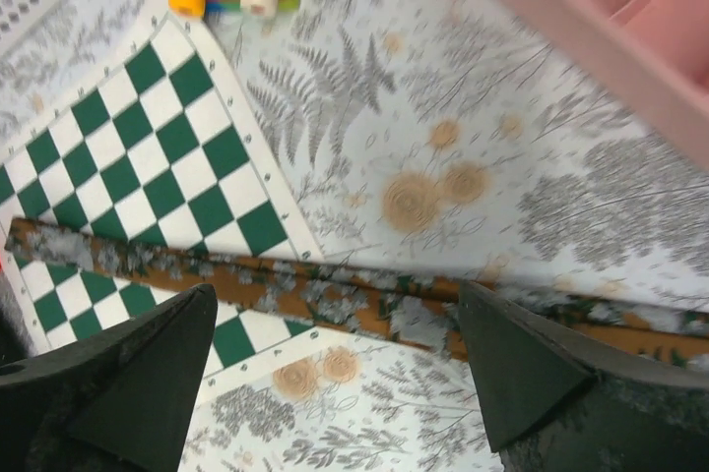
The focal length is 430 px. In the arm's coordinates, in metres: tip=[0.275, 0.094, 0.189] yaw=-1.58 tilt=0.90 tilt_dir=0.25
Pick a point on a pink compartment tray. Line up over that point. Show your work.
Pink compartment tray: at (669, 39)
Where the gripper would land: (413, 262)
Error right in the picture ≈ 0.162 m
Error up in the picture ≈ 0.142 m
Picture right, in the arm's axes = (cos(yaw), sin(yaw)) = (cos(-1.58), sin(-1.58)) = (-0.009, -1.000)
Picture up, in the arm's axes = (-sin(yaw), cos(yaw)) = (1.000, -0.009)
Move = error right * picture right + error up * picture up = 0.162 * (-0.009, -1.000) + 0.142 * (1.000, -0.009) = (0.141, -0.163) m
Target = tip + move = (0.275, 0.094) + (0.141, -0.163) = (0.416, -0.069) m
Distance to move = sqrt(0.141^2 + (-0.163)^2) = 0.216 m
Lined up before the move (within 0.02 m)? 0.216 >= 0.02, so no
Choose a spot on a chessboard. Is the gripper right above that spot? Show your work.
Chessboard: at (141, 164)
Where the gripper would land: (413, 262)
Error right in the picture ≈ -0.251 m
Error up in the picture ≈ 0.087 m
Picture right, in the arm's axes = (cos(yaw), sin(yaw)) = (cos(-1.58), sin(-1.58)) = (-0.009, -1.000)
Picture up, in the arm's axes = (-sin(yaw), cos(yaw)) = (1.000, -0.009)
Move = error right * picture right + error up * picture up = -0.251 * (-0.009, -1.000) + 0.087 * (1.000, -0.009) = (0.089, 0.250) m
Target = tip + move = (0.275, 0.094) + (0.089, 0.250) = (0.364, 0.344) m
Distance to move = sqrt(0.089^2 + 0.250^2) = 0.265 m
Lined up (within 0.02 m)? 0.265 >= 0.02, so no
